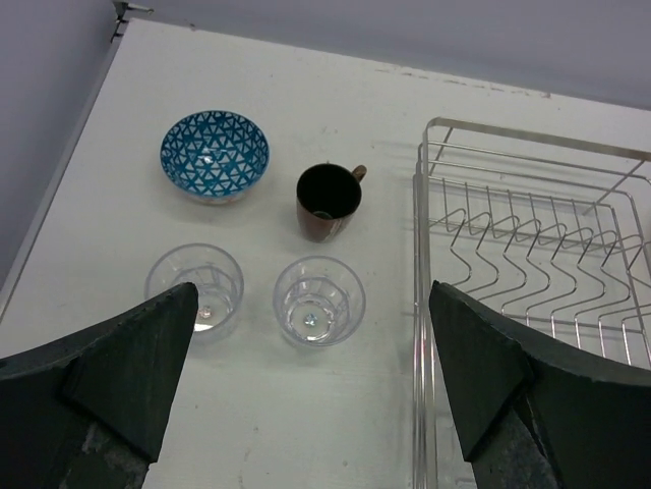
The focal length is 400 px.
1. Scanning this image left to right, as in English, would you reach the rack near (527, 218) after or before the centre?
After
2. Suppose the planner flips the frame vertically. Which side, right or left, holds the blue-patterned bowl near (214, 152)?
Left
